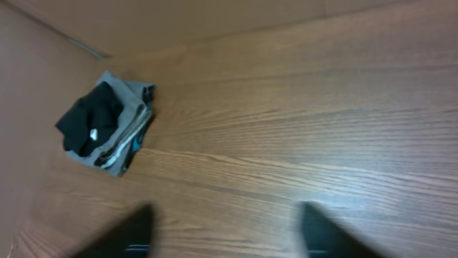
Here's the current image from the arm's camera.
Query: Moving sideways at a steady speed, the black cloth @ column 94, row 112 would exit the picture slowest by heading which way, right or left?
Result: right
Query: To bring the black cloth @ column 94, row 112 to the middle of the view, should the viewport pan left or right?
Result: left
